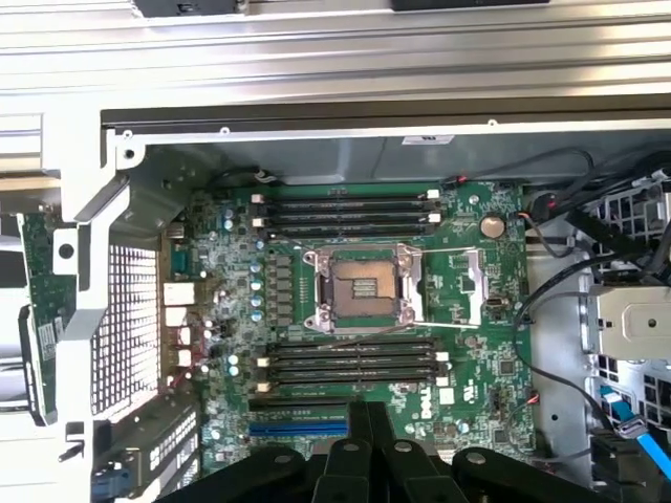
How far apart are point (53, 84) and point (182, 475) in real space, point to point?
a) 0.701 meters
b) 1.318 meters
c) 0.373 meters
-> c
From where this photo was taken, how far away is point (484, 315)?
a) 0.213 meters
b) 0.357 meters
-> b
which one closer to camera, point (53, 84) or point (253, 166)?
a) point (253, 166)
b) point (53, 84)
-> a
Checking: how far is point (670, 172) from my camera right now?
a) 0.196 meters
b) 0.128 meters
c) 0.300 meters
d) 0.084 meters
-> c
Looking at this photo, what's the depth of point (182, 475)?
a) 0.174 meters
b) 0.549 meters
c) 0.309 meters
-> c
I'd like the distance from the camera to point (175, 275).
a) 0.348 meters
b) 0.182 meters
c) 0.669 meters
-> a
